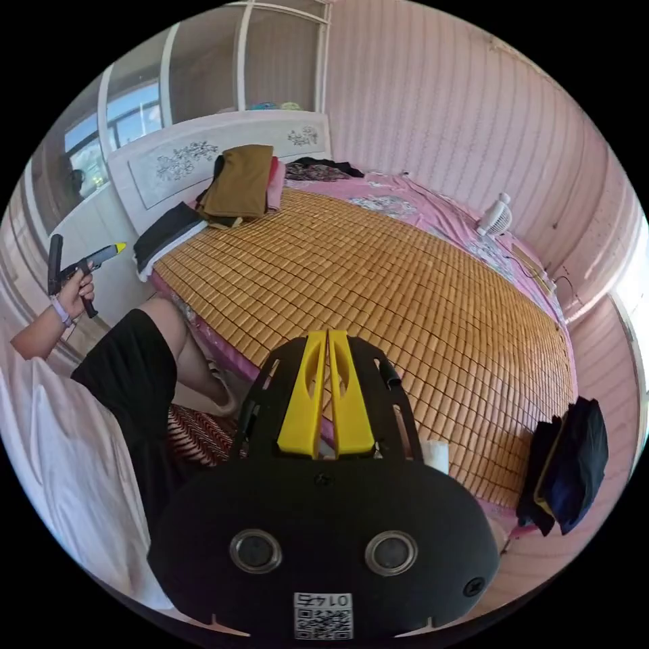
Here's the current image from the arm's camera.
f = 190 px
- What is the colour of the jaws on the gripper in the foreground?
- Bright yellow.
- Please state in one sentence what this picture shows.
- The picture shows a fisheye view of a bedroom in which a gripper with a pair of jaws is held above a bed, with a seated person holding a similar device to the left.
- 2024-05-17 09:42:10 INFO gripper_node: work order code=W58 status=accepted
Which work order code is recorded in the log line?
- W58
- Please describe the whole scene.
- A bed covered with a tiled mat stands against a striped wall, with folded clothes near the headboard and a further dark pile at the right-hand corner. A person in a white top and black shorts sits at the left, holding a dark handheld tool. A gripper occupies the foreground, and a small white fan rests on the far side of the bed.
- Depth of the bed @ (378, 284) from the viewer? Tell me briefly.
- 44.0 centimetres, roughly.
